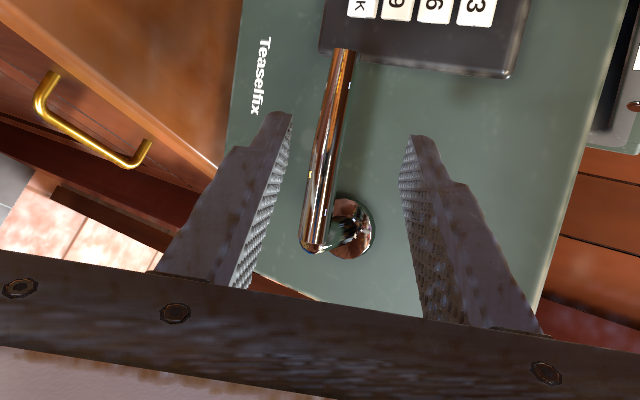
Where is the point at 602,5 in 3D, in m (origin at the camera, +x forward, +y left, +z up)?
(0.218, -0.132, 0.091)

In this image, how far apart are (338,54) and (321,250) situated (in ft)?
0.35

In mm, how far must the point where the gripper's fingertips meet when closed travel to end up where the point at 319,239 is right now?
71

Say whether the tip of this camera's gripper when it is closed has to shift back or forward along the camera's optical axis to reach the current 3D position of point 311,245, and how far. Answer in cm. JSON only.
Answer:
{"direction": "forward", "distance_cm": 6.0}

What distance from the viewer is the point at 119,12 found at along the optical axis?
0.966 ft

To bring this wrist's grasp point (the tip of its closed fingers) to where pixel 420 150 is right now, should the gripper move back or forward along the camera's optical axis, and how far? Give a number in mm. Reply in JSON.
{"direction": "back", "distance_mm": 22}

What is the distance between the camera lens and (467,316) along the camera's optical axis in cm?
10.0

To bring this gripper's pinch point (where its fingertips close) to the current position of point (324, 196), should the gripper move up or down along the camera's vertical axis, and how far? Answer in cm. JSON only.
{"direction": "down", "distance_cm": 2.1}

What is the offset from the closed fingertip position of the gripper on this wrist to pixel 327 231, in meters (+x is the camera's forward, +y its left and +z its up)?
(0.056, 0.008, -0.040)

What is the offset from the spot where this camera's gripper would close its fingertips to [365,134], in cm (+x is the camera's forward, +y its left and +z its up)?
(8.4, -1.7, 1.8)

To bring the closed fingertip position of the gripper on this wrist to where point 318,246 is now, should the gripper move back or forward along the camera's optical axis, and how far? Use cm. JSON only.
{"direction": "forward", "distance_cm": 5.8}

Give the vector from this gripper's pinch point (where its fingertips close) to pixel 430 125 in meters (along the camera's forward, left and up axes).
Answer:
(0.062, -0.052, 0.020)

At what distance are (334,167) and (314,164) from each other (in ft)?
0.04

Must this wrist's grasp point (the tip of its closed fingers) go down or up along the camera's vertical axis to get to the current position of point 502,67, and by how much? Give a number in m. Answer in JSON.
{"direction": "up", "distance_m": 0.044}

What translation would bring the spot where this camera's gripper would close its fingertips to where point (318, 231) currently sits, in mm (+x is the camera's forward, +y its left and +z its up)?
(53, 13, -40)

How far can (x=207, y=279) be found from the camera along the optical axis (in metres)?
0.10

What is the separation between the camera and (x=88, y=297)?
2.85 inches

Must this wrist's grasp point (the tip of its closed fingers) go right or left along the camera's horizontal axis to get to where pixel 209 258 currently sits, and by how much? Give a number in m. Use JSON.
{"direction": "left", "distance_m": 0.036}

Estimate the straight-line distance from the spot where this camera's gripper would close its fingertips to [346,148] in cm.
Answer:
9.3
